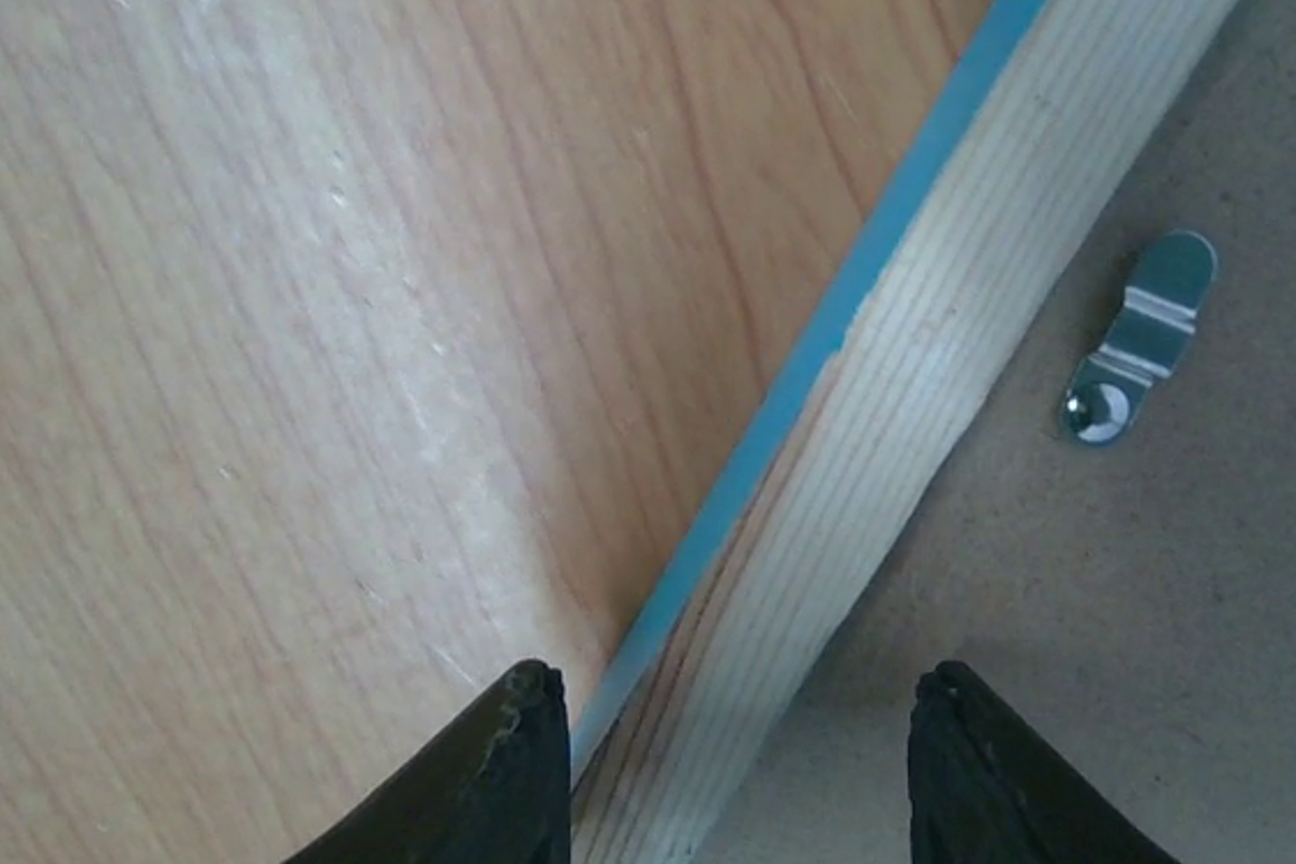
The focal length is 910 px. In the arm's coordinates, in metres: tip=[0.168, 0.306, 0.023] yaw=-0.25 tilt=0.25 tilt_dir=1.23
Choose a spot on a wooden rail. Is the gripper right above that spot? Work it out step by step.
Wooden rail: at (1008, 278)
Where the gripper would land: (743, 689)
Gap right in the picture ≈ 0.026 m
Gap up in the picture ≈ 0.044 m
Picture right, in the arm's axes = (cos(yaw), sin(yaw)) = (cos(-0.25), sin(-0.25)) = (0.969, -0.247)
Picture up, in the arm's axes = (-sin(yaw), cos(yaw)) = (0.247, 0.969)
Move = gap right * picture right + gap up * picture up = 0.026 * (0.969, -0.247) + 0.044 * (0.247, 0.969) = (0.036, 0.036) m
Target = tip + move = (0.168, 0.306) + (0.036, 0.036) = (0.204, 0.342) m
Length of the move = sqrt(0.036^2 + 0.036^2) = 0.051 m
Lined up (within 0.02 m)? 0.051 >= 0.02, so no
